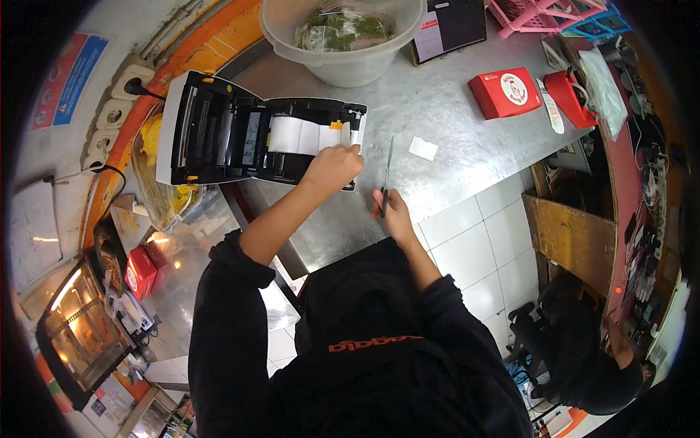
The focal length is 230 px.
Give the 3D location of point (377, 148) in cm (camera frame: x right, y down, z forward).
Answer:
(5.1, -18.2, 47.2)

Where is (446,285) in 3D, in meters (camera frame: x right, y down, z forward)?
(0.168, 0.100, 0.378)

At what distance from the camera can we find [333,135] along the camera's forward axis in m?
0.393

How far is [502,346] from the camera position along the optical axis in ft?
5.303

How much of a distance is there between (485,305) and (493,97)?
5.078ft

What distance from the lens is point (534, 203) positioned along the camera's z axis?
1053 mm

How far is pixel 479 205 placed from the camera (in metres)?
1.191

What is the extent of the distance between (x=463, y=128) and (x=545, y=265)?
141.8 cm

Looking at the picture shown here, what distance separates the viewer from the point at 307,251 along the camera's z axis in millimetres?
531

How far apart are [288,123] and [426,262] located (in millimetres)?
343

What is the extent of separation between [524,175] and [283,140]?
1443mm

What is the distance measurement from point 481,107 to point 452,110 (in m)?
0.083

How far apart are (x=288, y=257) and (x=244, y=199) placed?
0.181 m

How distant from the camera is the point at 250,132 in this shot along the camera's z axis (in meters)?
0.397

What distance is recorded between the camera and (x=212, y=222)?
1916 millimetres

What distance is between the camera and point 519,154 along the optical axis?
0.443 meters

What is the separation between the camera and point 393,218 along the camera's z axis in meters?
0.381

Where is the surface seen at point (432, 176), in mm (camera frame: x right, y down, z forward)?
(178, -124, 479)
